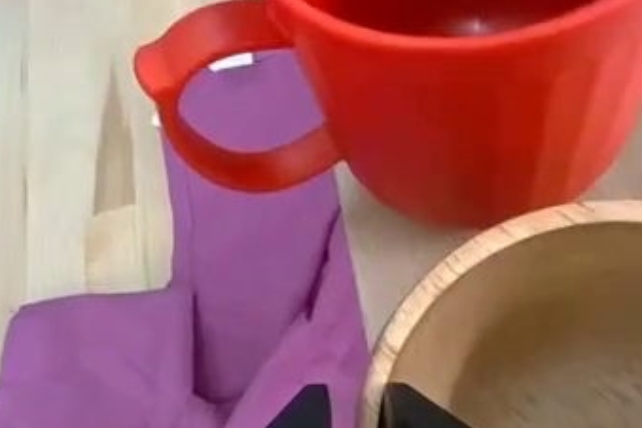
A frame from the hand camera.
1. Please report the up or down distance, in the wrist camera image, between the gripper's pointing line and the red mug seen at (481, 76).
5.5 centimeters up.
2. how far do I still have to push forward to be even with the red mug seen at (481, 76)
Approximately 0.9 centimeters.
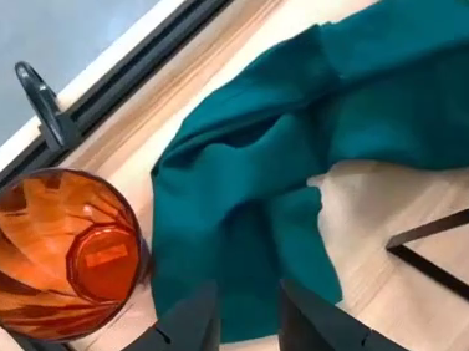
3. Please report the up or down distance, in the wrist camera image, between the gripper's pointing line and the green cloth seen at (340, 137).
1.8 centimeters up.
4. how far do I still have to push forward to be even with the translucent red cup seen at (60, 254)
Approximately 16.7 centimeters.
